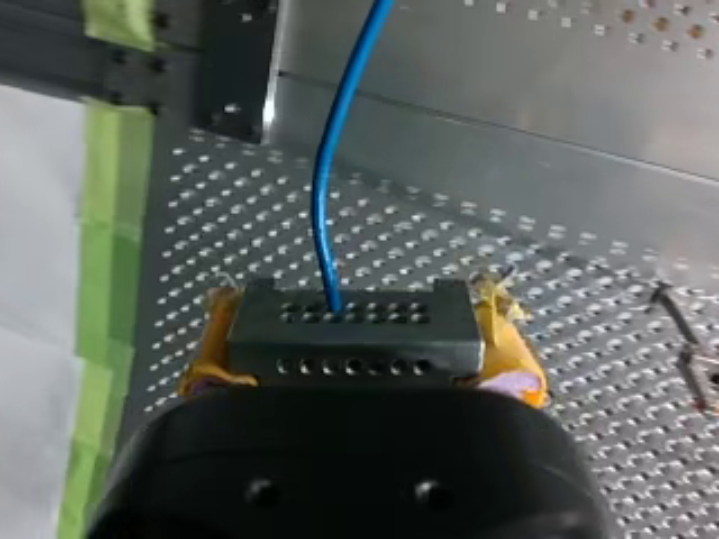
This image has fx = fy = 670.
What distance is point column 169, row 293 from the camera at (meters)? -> about 0.531 meters
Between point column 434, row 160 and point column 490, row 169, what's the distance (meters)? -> about 0.038 meters
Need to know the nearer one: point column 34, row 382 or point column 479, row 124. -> point column 479, row 124
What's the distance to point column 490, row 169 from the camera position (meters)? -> about 0.450 meters
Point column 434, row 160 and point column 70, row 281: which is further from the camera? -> point column 70, row 281
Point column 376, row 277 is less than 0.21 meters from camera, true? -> no
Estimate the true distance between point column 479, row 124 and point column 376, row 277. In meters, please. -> about 0.128 meters
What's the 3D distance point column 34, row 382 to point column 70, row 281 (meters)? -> about 0.109 meters
